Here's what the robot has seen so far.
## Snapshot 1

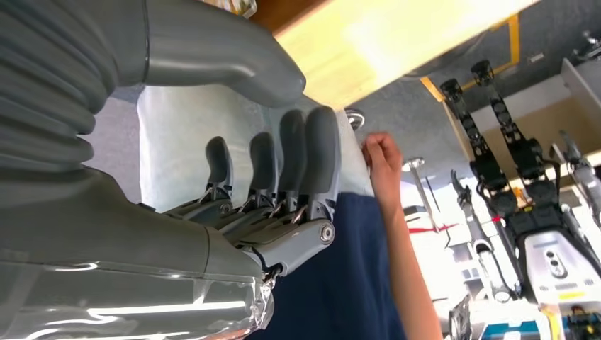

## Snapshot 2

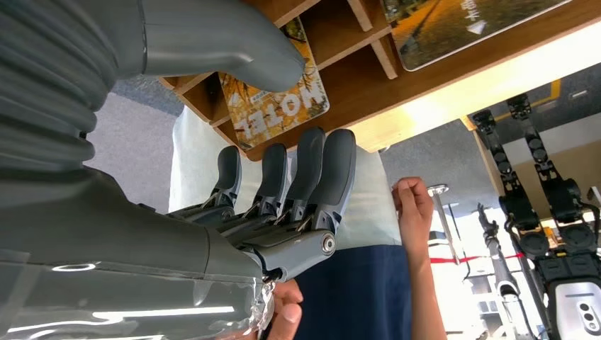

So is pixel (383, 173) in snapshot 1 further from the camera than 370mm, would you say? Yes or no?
yes
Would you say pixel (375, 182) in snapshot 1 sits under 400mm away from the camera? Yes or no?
no
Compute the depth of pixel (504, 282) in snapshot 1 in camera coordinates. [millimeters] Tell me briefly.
Roughly 1515mm from the viewpoint.
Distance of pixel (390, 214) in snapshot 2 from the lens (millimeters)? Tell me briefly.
Maybe 495mm.
